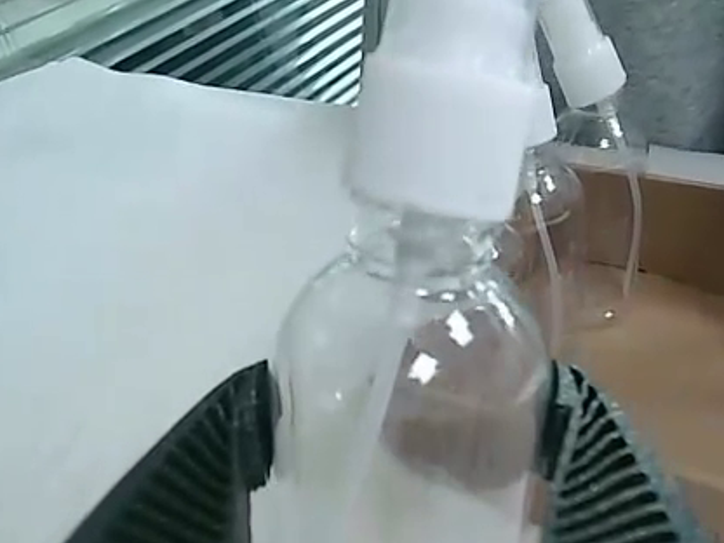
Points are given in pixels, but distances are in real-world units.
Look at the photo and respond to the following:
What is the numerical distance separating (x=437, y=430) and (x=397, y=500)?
0.049 feet

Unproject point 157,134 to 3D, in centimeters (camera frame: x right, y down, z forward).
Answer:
(-16.0, -10.7, 63.2)

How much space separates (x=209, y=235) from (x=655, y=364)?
27.6 cm

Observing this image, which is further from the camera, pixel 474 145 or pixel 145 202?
pixel 145 202

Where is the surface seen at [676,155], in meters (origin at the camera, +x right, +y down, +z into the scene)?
(0.198, -0.073, 0.487)

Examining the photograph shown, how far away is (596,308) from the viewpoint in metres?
0.377

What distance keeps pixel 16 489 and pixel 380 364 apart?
27.2 centimetres

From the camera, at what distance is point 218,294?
1.436 feet

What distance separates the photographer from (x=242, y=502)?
10.7cm

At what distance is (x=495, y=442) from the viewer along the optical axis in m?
0.129

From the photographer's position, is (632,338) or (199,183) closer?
(632,338)

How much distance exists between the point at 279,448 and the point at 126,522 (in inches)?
1.61

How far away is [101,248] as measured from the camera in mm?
497

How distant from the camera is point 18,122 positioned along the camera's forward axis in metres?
0.695

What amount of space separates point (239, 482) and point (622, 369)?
0.886 feet

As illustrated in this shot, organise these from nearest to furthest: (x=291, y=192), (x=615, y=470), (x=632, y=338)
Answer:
(x=615, y=470), (x=632, y=338), (x=291, y=192)

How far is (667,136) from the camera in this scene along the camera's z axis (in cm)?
48.9

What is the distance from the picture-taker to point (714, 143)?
48.1 cm

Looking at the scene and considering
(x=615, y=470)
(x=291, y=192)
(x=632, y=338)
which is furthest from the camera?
(x=291, y=192)

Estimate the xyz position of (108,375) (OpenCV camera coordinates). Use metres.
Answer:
(-0.124, 0.051, 0.392)

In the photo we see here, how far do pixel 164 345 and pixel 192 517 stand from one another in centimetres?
31.6

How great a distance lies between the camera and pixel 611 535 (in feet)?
0.304

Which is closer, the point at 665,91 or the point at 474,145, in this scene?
the point at 474,145
